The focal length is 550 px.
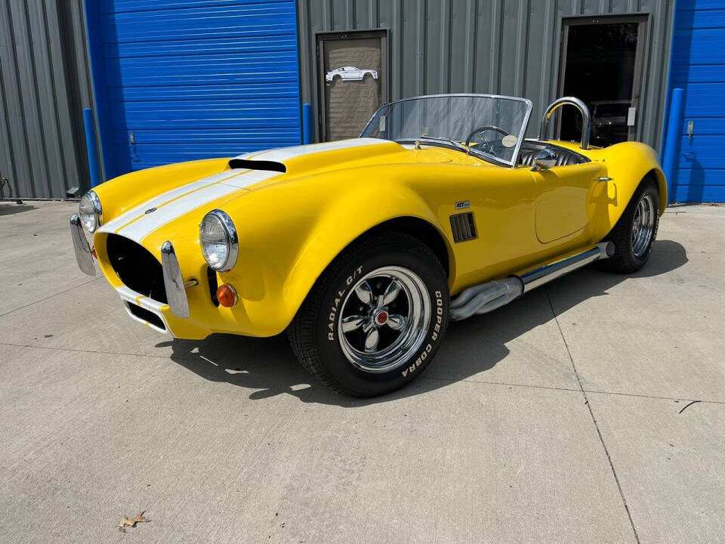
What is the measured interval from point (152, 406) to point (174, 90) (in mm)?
7817

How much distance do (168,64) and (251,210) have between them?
8.07 m

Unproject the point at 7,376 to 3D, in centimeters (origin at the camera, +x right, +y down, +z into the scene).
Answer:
(-186, 55, 288)

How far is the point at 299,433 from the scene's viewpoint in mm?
2332

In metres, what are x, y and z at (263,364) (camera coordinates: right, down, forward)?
(-0.53, 0.50, 2.97)

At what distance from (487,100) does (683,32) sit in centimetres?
566

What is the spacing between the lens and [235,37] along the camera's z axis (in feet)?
28.5

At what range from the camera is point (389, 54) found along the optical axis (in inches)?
318

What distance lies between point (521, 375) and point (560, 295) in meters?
1.47

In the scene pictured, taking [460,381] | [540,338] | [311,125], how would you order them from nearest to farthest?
[460,381]
[540,338]
[311,125]

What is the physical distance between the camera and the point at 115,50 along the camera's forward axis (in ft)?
30.3

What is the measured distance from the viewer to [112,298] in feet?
13.6

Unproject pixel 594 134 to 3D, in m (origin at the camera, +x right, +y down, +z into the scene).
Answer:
(3.48, -2.07, 8.23)

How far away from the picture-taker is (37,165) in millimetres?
9750

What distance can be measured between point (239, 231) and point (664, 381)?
2174 mm

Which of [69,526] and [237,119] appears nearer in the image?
[69,526]

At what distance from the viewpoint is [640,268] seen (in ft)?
15.4

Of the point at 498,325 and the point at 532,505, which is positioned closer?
the point at 532,505

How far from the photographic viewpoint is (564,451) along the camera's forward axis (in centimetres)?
216

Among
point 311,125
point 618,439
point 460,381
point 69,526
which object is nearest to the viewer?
point 69,526

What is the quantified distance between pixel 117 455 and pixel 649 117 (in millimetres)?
7950

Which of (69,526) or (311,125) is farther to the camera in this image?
(311,125)

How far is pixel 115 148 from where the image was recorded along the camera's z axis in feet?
31.5
